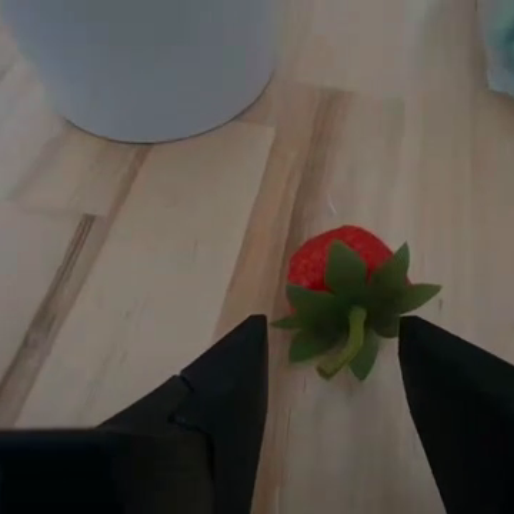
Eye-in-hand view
What advance is still needed to bring the fingertips level with the toy strawberry at 344,291, in inches?
0.3 inches
In the image from the wrist camera, what shift lines the gripper up on the toy strawberry at 344,291, in inches?
0.1 inches to the right and 0.4 inches up
